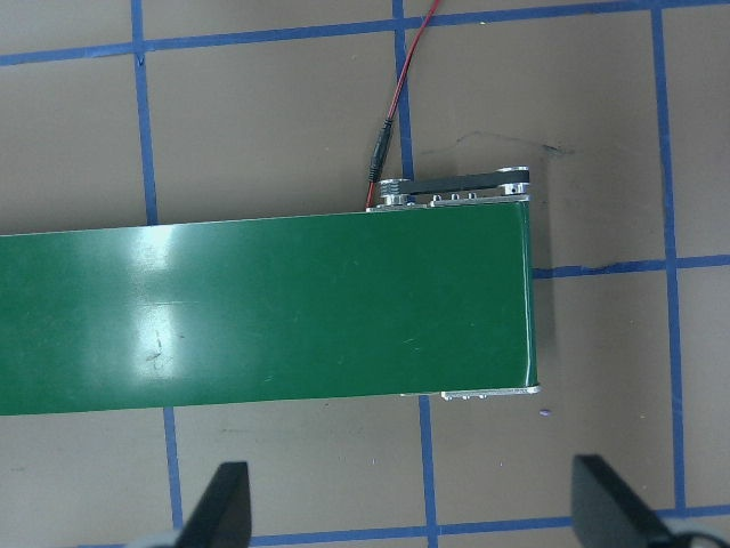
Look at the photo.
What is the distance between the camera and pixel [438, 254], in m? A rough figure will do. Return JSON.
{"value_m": 0.43}
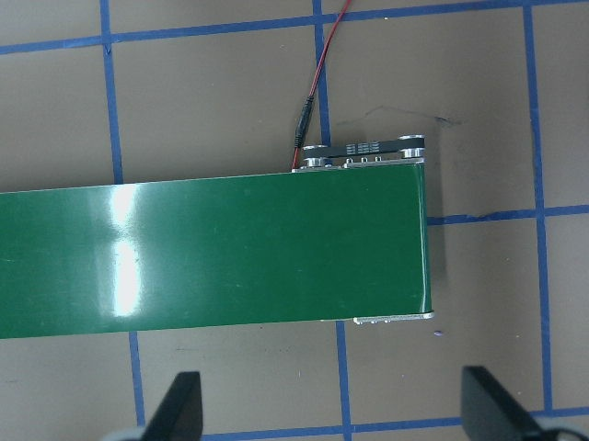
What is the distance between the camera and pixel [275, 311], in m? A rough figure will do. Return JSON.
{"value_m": 0.43}
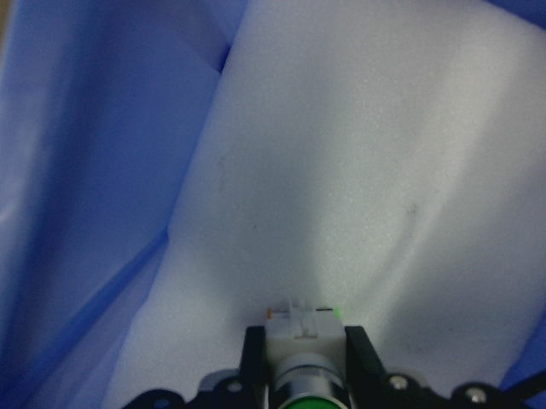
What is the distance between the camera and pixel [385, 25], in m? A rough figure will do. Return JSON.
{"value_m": 0.17}
